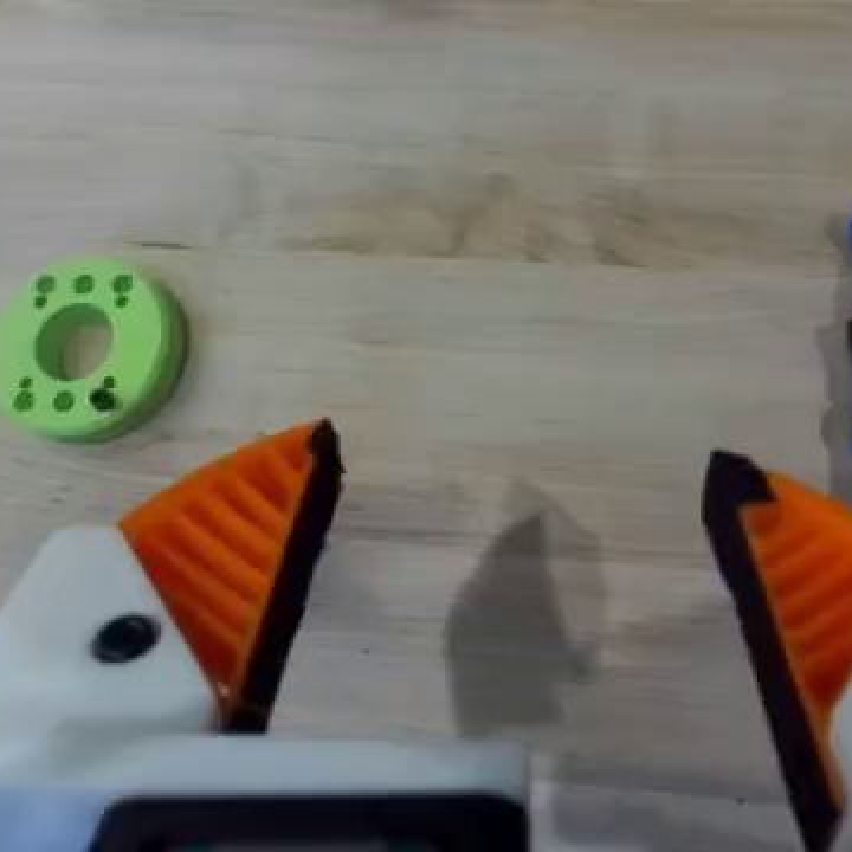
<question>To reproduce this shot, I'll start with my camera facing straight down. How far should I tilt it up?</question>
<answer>18 degrees</answer>
